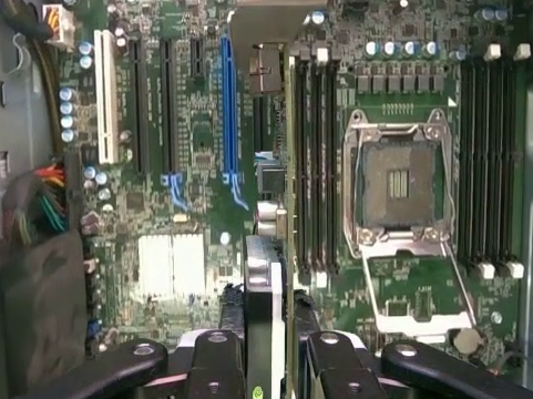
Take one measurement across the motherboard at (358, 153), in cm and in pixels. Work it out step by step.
Actual span ~ 30.5 cm
Endpoints: (80, 153), (521, 153)
Span in the image = 521 - 80 = 441 px
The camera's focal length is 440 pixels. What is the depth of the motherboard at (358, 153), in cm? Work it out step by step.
Depth = focal length * actual span / span in the image = 440 * 30.5 / 441 = 30.4 cm
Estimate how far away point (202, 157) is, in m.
0.299
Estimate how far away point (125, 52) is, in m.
0.291
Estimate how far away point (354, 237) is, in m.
0.303
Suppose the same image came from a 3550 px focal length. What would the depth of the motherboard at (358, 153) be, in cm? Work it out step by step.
Depth = focal length * actual span / span in the image = 3550 * 30.5 / 441 = 245.5 cm
